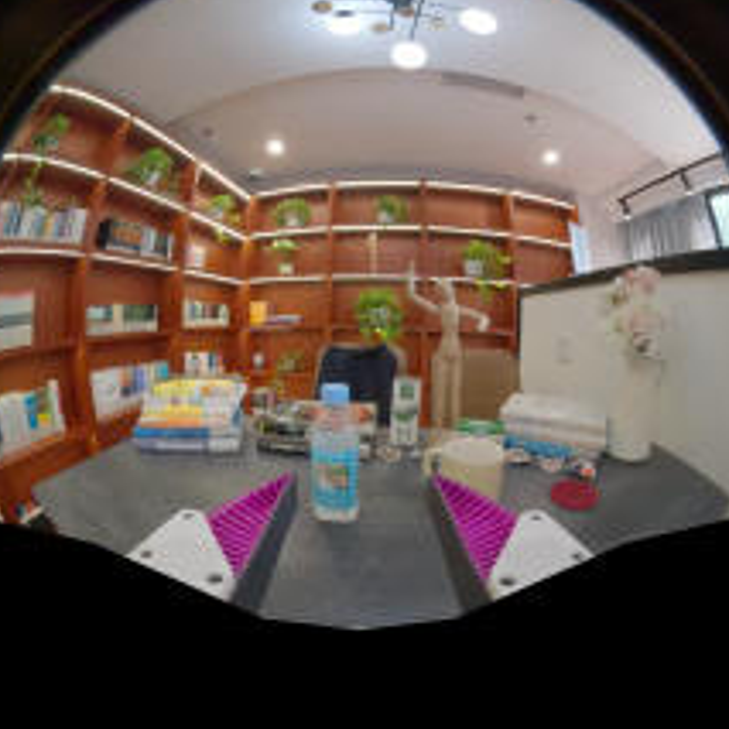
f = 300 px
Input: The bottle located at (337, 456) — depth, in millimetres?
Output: 326
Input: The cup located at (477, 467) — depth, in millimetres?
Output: 312
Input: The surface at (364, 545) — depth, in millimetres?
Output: 295
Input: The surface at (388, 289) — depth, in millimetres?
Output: 2522
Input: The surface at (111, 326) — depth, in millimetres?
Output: 1277
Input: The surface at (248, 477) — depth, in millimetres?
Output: 432
